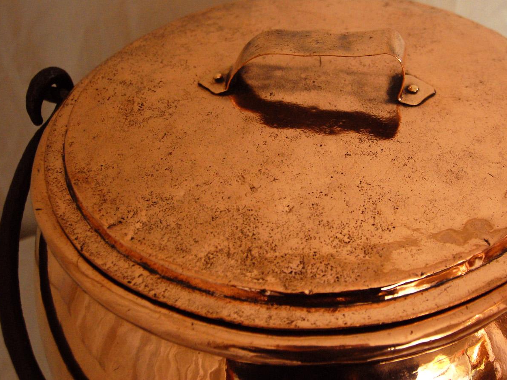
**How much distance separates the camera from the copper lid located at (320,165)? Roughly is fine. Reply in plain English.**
Roughly 37cm.

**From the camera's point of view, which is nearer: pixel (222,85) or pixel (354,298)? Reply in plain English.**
Pretty sure it's pixel (354,298).

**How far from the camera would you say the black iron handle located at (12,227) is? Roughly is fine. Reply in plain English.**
About 43cm.

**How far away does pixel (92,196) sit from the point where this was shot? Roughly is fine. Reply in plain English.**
Its depth is about 36cm.

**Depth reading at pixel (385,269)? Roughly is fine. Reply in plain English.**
Pixel (385,269) sits about 33cm away.

